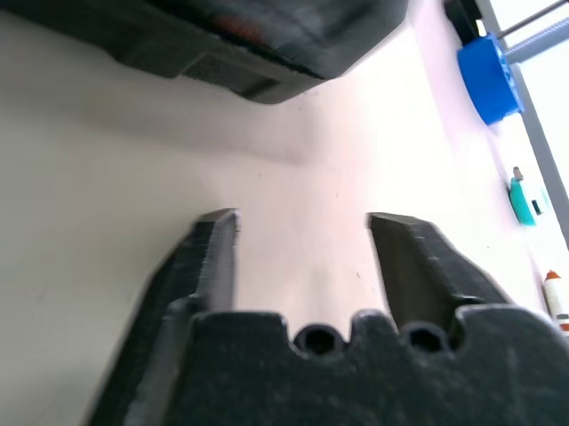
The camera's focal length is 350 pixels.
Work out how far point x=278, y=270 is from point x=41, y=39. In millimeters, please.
92 millimeters.
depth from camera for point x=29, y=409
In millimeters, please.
65 millimeters.
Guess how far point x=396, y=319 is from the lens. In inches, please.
3.7 inches.
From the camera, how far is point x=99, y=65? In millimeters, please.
92 millimeters.
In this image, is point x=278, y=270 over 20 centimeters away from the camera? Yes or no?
No.
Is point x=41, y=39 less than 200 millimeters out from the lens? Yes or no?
Yes.
